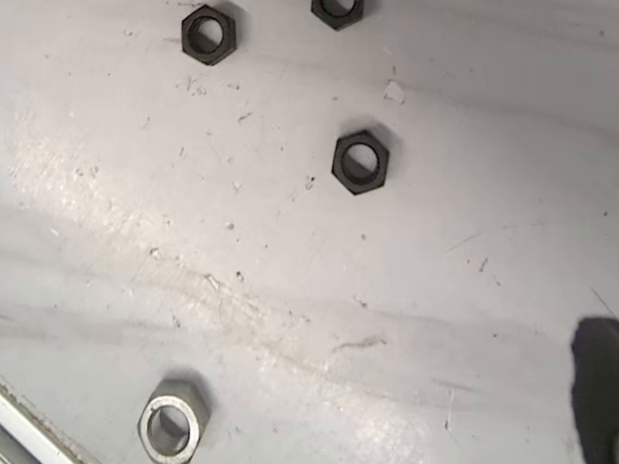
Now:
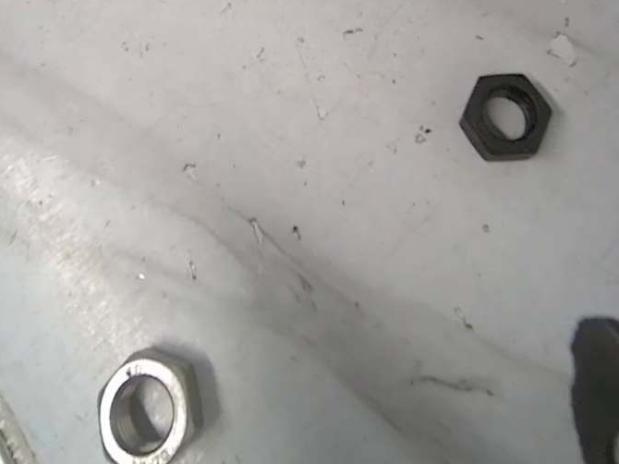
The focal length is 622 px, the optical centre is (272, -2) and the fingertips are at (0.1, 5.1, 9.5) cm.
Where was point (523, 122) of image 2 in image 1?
[374, 157]
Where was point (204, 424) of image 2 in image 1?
[211, 414]
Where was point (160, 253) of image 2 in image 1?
[150, 317]
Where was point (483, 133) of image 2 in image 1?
[349, 172]
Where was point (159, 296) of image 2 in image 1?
[158, 345]
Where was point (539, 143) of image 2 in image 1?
[386, 171]
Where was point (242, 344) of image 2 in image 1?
[222, 359]
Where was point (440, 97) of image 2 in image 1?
[316, 151]
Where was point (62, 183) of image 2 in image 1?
[65, 288]
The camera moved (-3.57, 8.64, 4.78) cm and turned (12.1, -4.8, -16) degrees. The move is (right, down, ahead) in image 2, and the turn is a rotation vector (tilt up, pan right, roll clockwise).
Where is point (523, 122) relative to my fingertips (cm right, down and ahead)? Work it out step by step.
Same point in image 1: (374, 157)
Lens distortion: small
With the camera's turn undone = (374, 157) rotated by (-12.1, 4.8, 16) degrees = (367, 342)
Shift in y = 342 - 122 = 220 px
Pixels from centre = 342 - (-2) = 344 px
Depth = (focal length * move down - pixels from centre * move ahead) / shift = (622 * 8.64 - 344 * 4.78) / 220 = (5374.08 - 1644.32) / 220 = 3729.76 / 220 = 17.0 cm
Right of the camera ≈ 6.9 cm
Down from the camera ≈ 3.2 cm
From the fingertips = (right, down, depth) - fingertips = (6.9, 3.2, 17.0) - (0.1, 5.1, 9.5) = (6.8, -1.9, 7.5) cm
Would closing now pinch that exact spot? no
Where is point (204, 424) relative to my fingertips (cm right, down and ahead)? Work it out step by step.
Same point in image 1: (211, 414)
Lens distortion: small, but non-square pixels can throw off triangulation
Depth ≈ 16.2 cm
Right of the camera ≈ -1.8 cm
Down from the camera ≈ 10.4 cm
From the fingertips = (right, down, depth) - fingertips = (-1.8, 10.4, 16.2) - (0.1, 5.1, 9.5) = (-1.9, 5.3, 6.7) cm
Would closing now pinch that exact spot? no
